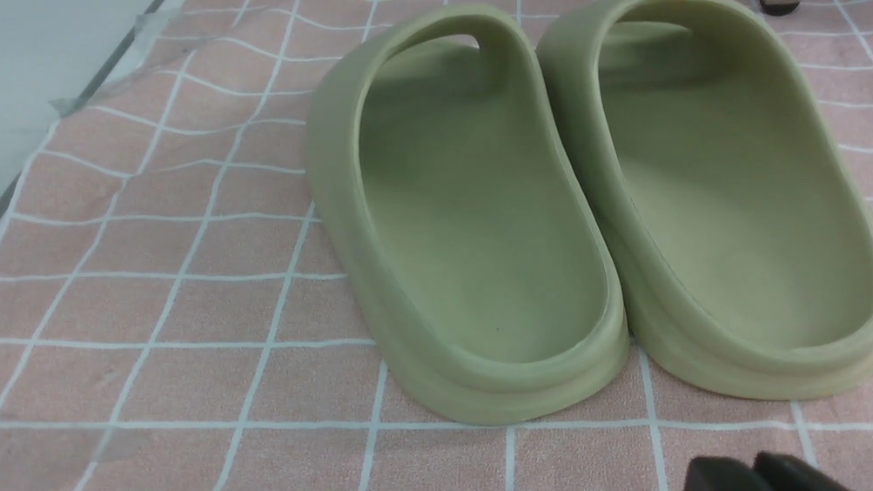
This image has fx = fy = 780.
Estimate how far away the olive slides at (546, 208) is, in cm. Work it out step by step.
Real span ≈ 20.4 cm
Edges: (326, 228), (851, 181)
Apparent span = √((851 - 326)² + (228 - 181)²) = 527 px
Depth = focal length × real span / apparent span = 780 × 20.4 / 527 = 30.2 cm
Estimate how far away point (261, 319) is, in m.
0.324
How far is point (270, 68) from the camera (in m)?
0.477
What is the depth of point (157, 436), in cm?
28.4
